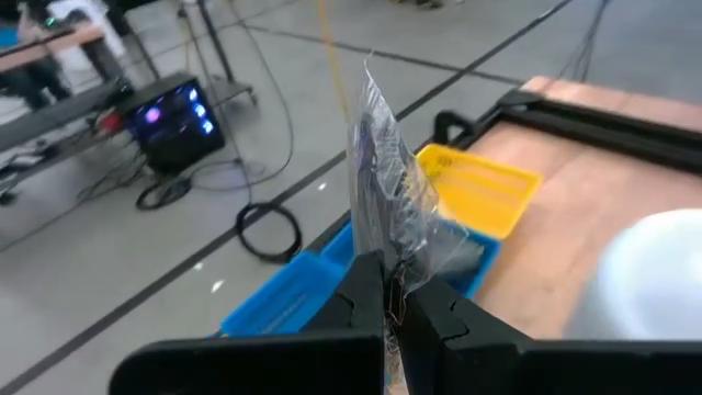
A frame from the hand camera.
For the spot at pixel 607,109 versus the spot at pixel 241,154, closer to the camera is the spot at pixel 607,109.
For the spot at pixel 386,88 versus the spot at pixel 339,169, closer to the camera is the spot at pixel 339,169.
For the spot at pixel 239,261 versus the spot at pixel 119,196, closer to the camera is the spot at pixel 239,261.
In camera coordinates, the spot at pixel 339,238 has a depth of 38 centimetres.
